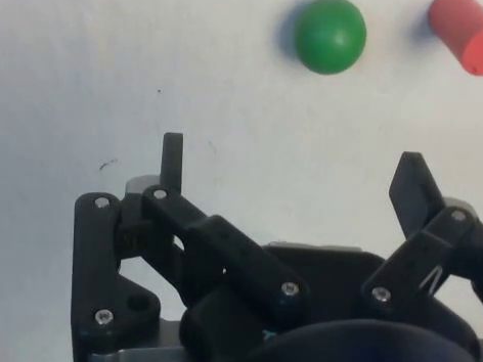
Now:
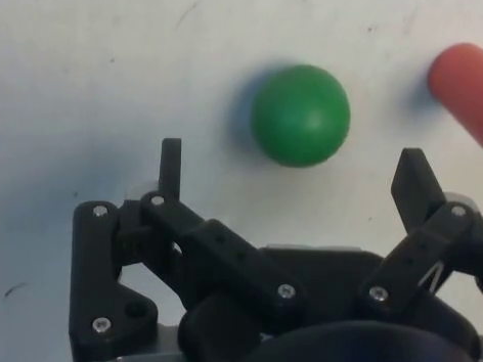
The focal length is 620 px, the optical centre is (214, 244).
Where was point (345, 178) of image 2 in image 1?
[361, 92]
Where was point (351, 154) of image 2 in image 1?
[367, 73]
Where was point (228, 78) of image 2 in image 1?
[278, 5]
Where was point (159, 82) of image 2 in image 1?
[227, 5]
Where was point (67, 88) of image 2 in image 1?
[161, 5]
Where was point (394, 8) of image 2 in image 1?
out of view
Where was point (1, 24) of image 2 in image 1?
out of view
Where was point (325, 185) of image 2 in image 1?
[346, 97]
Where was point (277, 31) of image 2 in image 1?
out of view
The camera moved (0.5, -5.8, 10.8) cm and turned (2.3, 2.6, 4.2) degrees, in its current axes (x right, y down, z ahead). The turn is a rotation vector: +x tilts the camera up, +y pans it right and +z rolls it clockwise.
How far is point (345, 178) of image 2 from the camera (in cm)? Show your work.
Same point in image 1: (361, 92)
Lens distortion: small
With the camera's turn undone = (361, 92) rotated by (-2.3, -2.6, -4.2) degrees = (320, 110)
Disparity in y = 110 - 178 = -68 px
Pixels from centre = 110 - 244 = -134 px
Depth = (focal length * move down - pixels from centre * move ahead) / disparity = (620 * (-5.8) - (-134) * 10.8) / (-68) = (-3596 - (-1447.2)) / (-68) = -2148.8 / (-68) = 31.6 cm
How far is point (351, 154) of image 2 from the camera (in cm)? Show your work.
Same point in image 1: (367, 73)
Lens distortion: small
With the camera's turn undone = (367, 73) rotated by (-2.3, -2.6, -4.2) degrees = (324, 92)
Disparity in y = 92 - 154 = -62 px
Pixels from centre = 92 - 244 = -152 px
Depth = (focal length * move down - pixels from centre * move ahead) / disparity = (620 * (-5.8) - (-152) * 10.8) / (-62) = (-3596 - (-1641.6)) / (-62) = -1954.4 / (-62) = 31.5 cm
